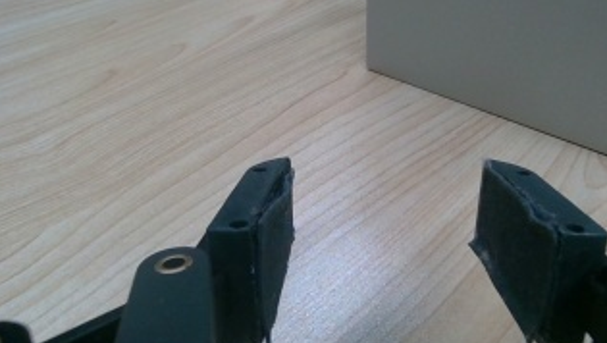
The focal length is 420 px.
- point (x=538, y=79) camera distance (metres): 0.170
- point (x=440, y=103) depth estimate (metres): 0.201
- point (x=257, y=93)-point (x=501, y=101) closer to camera: point (x=501, y=101)
- Distance (point (x=440, y=103), point (x=151, y=153)) (metres): 0.137
- range to point (x=31, y=24) (metres): 0.296
- est. distance point (x=31, y=24) to point (x=259, y=114) (metres): 0.196
